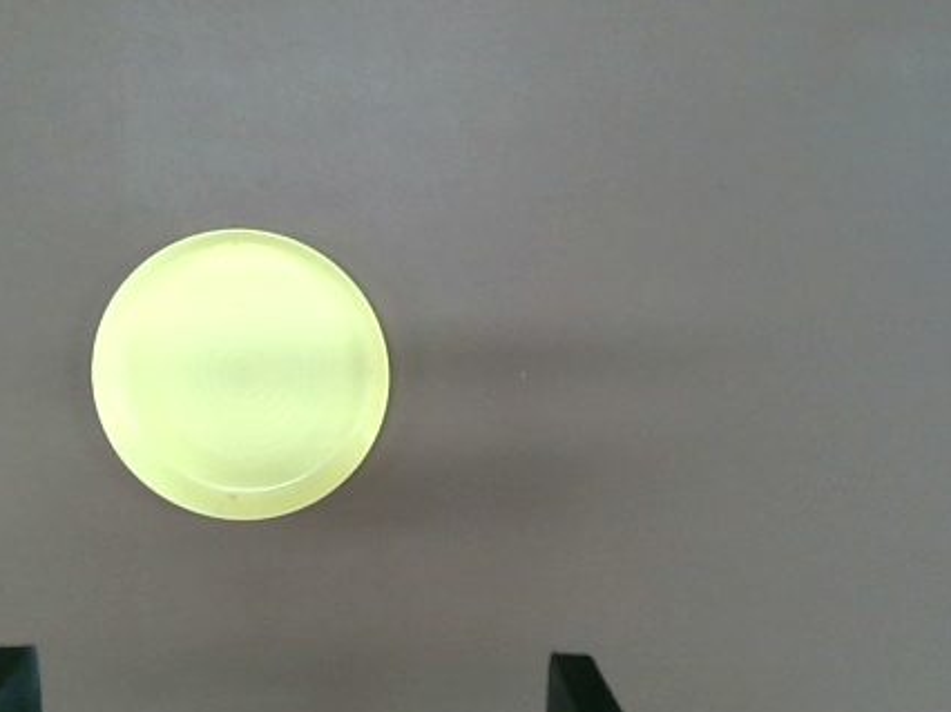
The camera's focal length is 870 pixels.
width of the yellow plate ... 188mm.
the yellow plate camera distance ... 555mm.
